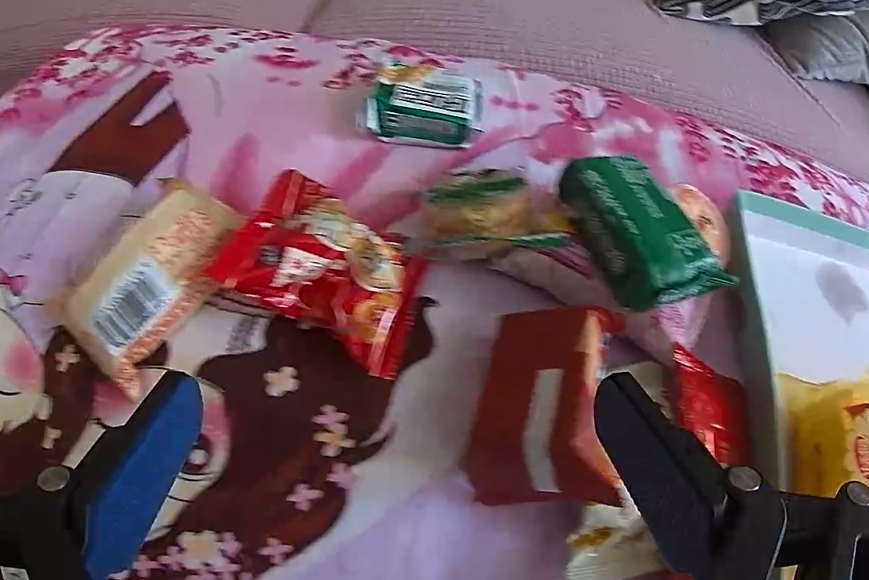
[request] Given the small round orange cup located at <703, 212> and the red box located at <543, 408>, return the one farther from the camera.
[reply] The small round orange cup is the more distant one.
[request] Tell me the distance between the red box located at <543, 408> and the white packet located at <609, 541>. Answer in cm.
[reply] Somewhere around 6.1 cm.
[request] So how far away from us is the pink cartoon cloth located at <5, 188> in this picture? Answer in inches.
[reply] It's roughly 9.2 in from the lens.
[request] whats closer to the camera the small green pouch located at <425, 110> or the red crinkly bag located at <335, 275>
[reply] The red crinkly bag is closer to the camera.
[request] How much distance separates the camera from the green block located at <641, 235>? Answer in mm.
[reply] It's about 171 mm away.
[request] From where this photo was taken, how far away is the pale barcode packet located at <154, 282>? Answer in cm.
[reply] The depth is 17.8 cm.
